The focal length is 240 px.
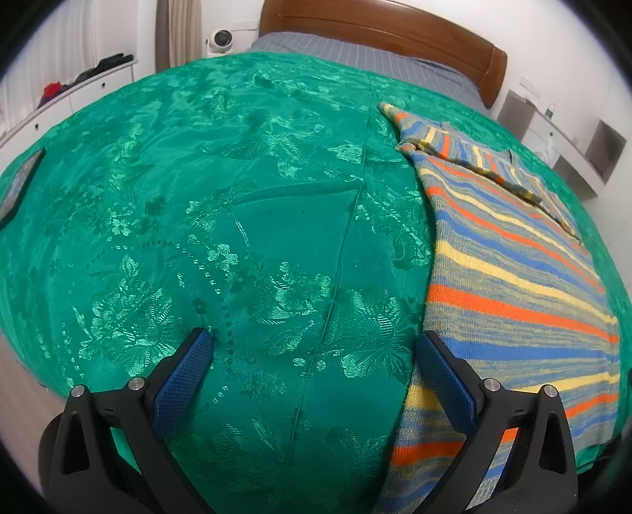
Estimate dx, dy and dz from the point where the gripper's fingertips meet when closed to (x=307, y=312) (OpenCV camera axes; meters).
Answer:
(-0.002, -0.013, -0.026)

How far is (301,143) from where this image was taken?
18.5cm

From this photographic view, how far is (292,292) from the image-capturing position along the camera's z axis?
0.108 metres

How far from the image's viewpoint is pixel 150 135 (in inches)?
7.15

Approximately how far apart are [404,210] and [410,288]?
0.195 feet

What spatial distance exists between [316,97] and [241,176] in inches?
9.74

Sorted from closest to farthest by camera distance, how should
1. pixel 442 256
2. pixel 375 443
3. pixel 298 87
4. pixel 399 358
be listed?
pixel 375 443, pixel 399 358, pixel 442 256, pixel 298 87

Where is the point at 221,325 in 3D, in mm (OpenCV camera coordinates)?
(-40, 27, 97)

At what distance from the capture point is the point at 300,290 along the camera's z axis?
0.109m

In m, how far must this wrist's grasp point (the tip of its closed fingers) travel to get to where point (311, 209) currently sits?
0.065

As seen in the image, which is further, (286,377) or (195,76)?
(195,76)

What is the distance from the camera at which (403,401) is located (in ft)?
0.290

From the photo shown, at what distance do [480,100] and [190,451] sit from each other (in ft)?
5.987

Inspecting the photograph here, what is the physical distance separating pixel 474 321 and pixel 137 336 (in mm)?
163

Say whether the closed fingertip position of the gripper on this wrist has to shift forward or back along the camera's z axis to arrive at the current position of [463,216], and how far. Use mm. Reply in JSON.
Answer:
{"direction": "forward", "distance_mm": 24}

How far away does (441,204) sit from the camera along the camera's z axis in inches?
5.74

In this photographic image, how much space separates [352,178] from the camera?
0.532 feet

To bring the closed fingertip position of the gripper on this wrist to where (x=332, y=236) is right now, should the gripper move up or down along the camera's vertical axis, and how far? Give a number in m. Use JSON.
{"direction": "up", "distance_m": 0.048}

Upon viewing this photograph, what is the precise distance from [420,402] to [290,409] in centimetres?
5.6

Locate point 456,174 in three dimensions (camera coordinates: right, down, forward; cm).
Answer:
(14.6, -8.9, 20.6)

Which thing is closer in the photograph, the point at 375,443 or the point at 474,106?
the point at 375,443

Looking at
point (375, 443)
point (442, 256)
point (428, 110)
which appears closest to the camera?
point (375, 443)

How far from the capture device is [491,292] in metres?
0.117

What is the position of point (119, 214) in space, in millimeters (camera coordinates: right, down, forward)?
(-121, -30, 114)

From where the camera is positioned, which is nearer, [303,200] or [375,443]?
[375,443]

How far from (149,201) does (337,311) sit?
0.131m

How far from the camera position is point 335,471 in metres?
0.070
